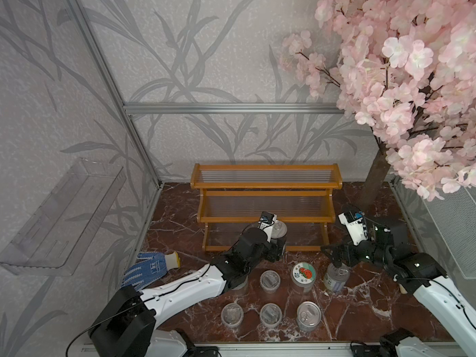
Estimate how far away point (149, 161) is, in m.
1.147
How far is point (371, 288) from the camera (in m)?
0.898
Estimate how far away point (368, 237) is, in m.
0.693
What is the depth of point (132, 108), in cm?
95.2
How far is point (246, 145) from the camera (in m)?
1.121
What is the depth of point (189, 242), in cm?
102.2
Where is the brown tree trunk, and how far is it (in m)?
(370, 191), 0.915 m
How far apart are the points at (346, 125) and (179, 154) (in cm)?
75.1
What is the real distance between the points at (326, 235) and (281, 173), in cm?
37.8
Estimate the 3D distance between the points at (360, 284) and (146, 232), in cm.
87.6
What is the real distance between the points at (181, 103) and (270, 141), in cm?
39.1
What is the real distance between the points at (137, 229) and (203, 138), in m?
0.497
